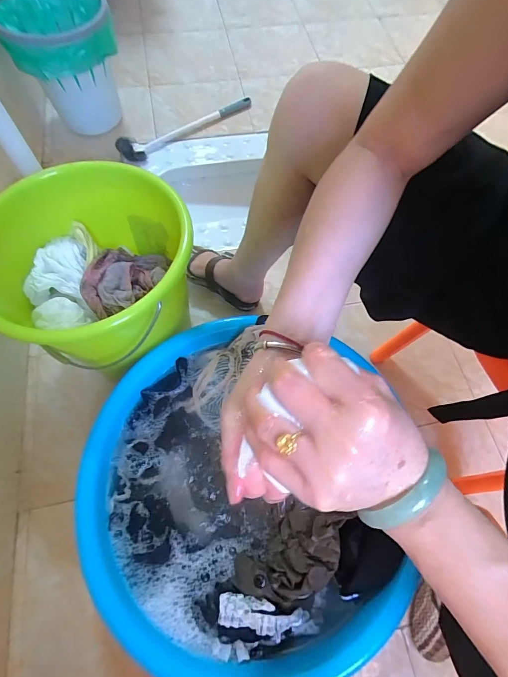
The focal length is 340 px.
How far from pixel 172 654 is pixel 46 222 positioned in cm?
67.6

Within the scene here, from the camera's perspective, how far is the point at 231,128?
1050 millimetres

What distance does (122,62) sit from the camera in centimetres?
103.3

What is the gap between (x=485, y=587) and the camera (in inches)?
7.15

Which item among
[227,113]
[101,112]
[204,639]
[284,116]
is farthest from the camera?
[227,113]

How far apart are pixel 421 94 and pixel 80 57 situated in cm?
88.9

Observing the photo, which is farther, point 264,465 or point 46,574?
point 46,574

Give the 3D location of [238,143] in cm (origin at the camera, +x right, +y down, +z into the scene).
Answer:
(-4.7, -59.2, 102.1)

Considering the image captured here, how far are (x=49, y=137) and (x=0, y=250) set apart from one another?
602 mm

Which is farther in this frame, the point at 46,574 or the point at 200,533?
the point at 46,574

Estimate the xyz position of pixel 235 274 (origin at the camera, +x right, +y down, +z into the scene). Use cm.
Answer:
(-3.8, -13.3, 70.3)

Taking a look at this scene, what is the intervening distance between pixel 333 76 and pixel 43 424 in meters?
0.741

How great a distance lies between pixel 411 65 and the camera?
0.259m

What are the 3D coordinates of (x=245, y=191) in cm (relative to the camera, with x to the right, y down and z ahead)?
(-2.8, -46.2, 105.8)

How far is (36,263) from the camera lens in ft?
1.846

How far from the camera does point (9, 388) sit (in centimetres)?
67.6

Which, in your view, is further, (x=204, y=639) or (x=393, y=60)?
(x=393, y=60)

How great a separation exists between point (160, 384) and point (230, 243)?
0.467 metres

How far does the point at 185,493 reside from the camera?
0.512 metres

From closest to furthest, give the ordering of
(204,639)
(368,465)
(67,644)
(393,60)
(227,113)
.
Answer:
(368,465), (204,639), (67,644), (227,113), (393,60)

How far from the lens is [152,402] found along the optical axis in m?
0.560

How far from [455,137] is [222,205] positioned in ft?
2.891

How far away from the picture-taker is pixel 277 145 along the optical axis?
1.329ft
